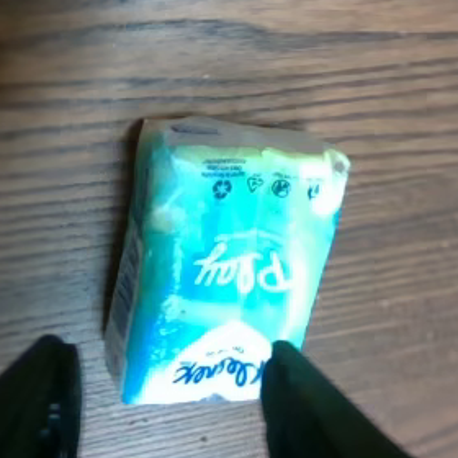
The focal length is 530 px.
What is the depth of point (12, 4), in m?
0.126
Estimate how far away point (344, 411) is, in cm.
6.7
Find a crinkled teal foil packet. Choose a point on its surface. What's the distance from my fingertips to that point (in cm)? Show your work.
Where the fingertips would meet: pixel (161, 364), depth ~ 9.5 cm
Crinkled teal foil packet: pixel (239, 184), depth ~ 12.5 cm
Forward = object depth - fingertip depth = 12.5 - 9.5 = 3.0 cm
Right of the fingertips ~ 1.8 cm
Down from the fingertips ~ -3.2 cm
Straight-line distance = sqrt(forward**2 + right**2 + down**2) = sqrt(3.0**2 + 1.8**2 + (-3.2)**2) = 4.7 cm
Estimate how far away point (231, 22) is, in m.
0.138
